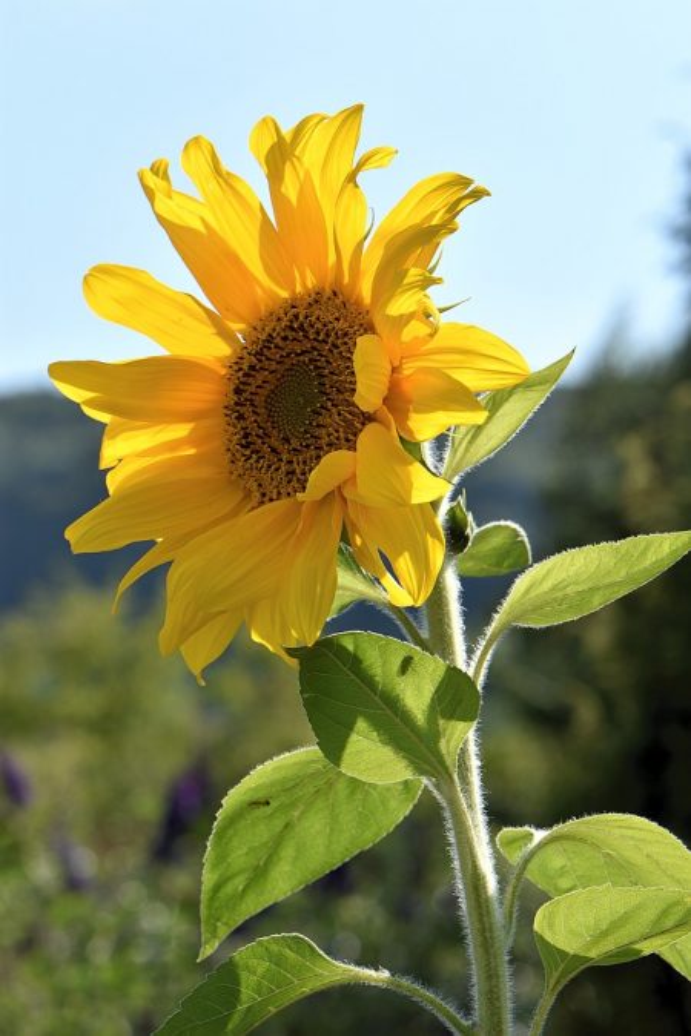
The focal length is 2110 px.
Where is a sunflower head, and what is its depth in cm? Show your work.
Location: (281, 390)
Edges: (198, 671), (346, 109)
Size in the image = √((346 - 198)² + (671 - 109)²) = 581 px
Actual size ≈ 19.7 cm
Depth = focal length · actual size / size in the image = 2110 · 19.7 / 581 = 71.5 cm
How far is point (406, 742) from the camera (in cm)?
64.6
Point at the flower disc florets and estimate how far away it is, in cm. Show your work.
Location: (294, 393)
Edges: (257, 502), (329, 290)
Size in the image = √((329 - 257)² + (502 - 290)²) = 224 px
Actual size ≈ 7.7 cm
Depth = focal length · actual size / size in the image = 2110 · 7.7 / 224 = 72.5 cm
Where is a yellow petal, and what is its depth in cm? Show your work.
Location: (143, 387)
Edges: (52, 379), (224, 393)
Size in the image = √((224 - 52)² + (393 - 379)²) = 173 px
Actual size ≈ 5.9 cm
Depth = focal length · actual size / size in the image = 2110 · 5.9 / 173 = 72.0 cm
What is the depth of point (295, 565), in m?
0.670
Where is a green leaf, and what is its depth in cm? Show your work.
Location: (289, 835)
Edges: (201, 895), (419, 781)
Size in the image = √((419 - 201)² + (895 - 781)²) = 246 px
Actual size ≈ 8.1 cm
Depth = focal length · actual size / size in the image = 2110 · 8.1 / 246 = 69.5 cm
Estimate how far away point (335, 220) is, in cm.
70.9
